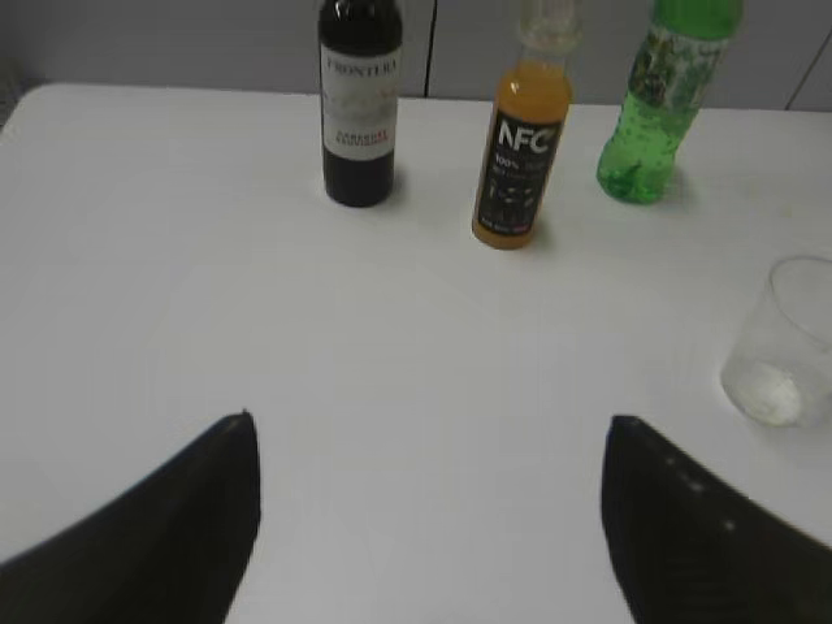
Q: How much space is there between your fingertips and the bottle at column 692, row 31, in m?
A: 0.44 m
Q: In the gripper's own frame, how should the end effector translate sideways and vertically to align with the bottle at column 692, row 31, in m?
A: 0.19 m right / 0.09 m up
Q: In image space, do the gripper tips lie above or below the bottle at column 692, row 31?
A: below
